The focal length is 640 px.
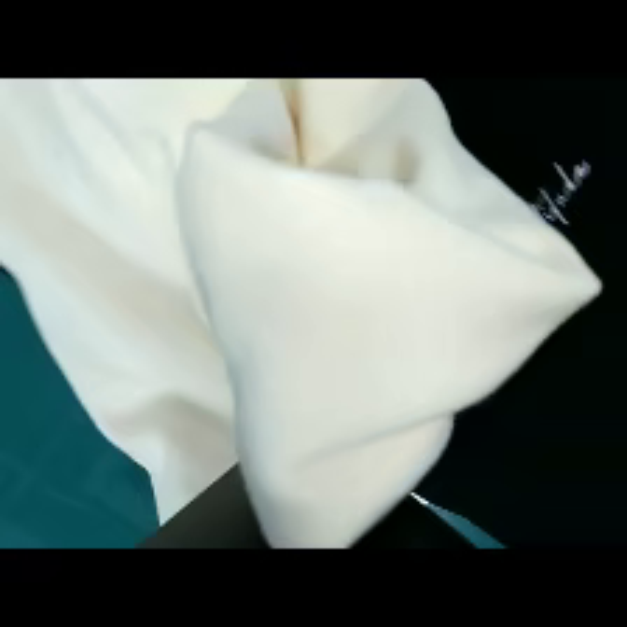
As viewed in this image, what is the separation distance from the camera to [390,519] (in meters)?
0.113

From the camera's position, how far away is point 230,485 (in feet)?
0.433
